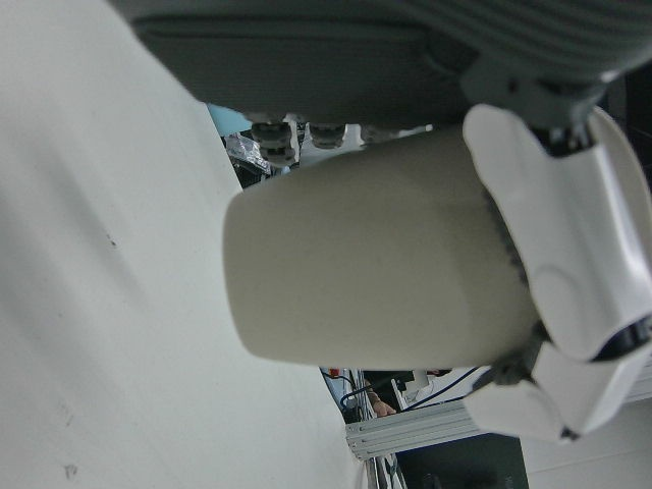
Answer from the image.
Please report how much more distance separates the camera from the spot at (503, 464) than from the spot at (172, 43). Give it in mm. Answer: 1136 mm
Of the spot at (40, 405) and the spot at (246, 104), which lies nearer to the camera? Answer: The spot at (246, 104)
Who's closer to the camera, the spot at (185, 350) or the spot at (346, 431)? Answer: The spot at (185, 350)
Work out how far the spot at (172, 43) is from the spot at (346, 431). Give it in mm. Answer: 820 mm
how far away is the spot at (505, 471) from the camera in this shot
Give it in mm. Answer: 1222 mm
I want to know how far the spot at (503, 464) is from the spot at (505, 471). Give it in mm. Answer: 26 mm
